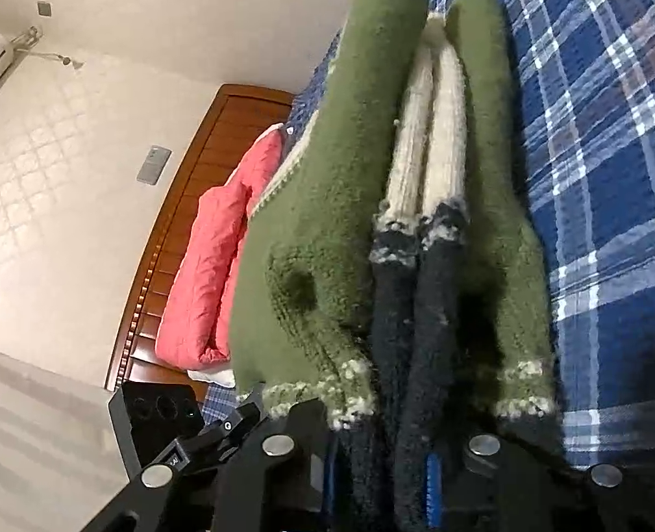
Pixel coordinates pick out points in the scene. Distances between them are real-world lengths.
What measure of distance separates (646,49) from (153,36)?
1.79 meters

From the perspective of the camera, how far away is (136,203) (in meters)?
1.37

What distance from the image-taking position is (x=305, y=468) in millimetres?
81

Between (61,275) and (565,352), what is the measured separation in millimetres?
1516

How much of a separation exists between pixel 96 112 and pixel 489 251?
179.6 centimetres

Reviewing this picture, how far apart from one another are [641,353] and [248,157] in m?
1.04

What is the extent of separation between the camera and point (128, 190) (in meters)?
1.37

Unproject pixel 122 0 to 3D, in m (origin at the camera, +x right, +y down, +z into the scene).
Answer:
(-0.873, -1.045, 1.222)

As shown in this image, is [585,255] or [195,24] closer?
[585,255]

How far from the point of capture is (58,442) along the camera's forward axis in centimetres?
100.2

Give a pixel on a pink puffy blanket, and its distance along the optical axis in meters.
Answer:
(218, 253), 0.885 meters

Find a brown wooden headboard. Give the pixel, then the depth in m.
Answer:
(189,188), 1.391 m

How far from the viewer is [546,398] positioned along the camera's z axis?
9.0 centimetres

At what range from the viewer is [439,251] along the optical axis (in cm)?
11.0

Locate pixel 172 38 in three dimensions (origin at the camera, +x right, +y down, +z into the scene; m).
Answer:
(-0.672, -0.921, 1.397)

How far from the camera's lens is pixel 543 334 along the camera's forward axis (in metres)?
0.10

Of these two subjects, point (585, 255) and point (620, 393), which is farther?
point (585, 255)

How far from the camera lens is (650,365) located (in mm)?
66

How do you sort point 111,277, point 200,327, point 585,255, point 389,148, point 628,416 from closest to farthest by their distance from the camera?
point 628,416
point 585,255
point 389,148
point 200,327
point 111,277
